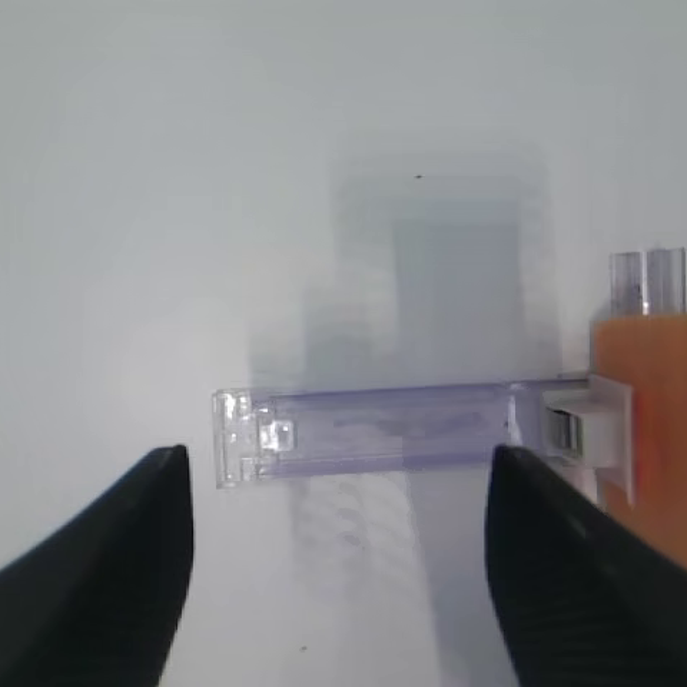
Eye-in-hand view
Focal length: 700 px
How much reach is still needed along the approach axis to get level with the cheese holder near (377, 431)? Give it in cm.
About 14.6 centimetres along the axis.
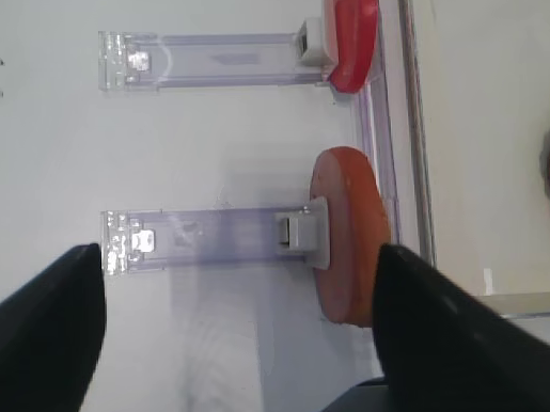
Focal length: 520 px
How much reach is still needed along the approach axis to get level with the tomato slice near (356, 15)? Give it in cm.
About 18.4 centimetres along the axis.
